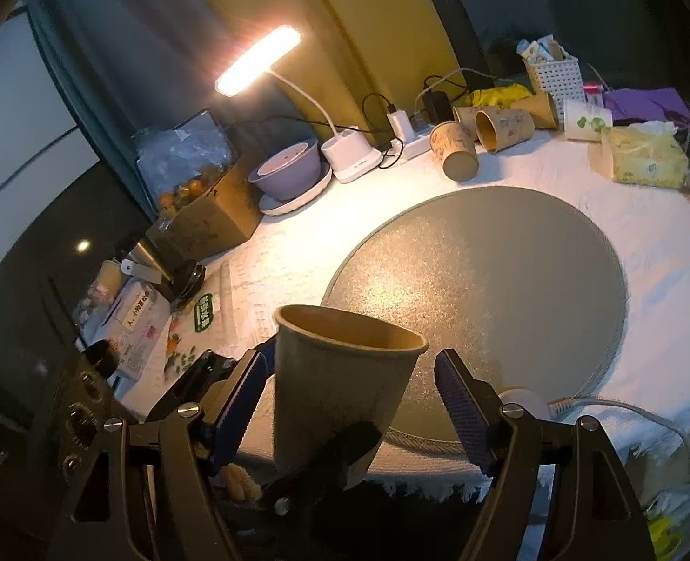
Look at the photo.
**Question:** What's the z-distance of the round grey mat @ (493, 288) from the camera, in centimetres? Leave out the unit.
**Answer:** 23.2

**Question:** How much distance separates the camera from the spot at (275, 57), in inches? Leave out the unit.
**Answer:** 13.3

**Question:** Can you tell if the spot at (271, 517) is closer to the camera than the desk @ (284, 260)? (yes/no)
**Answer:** yes

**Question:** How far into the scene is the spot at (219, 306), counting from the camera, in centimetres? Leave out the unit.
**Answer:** 43.7

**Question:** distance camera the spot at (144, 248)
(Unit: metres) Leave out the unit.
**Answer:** 0.485

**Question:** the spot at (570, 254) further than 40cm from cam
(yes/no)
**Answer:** no

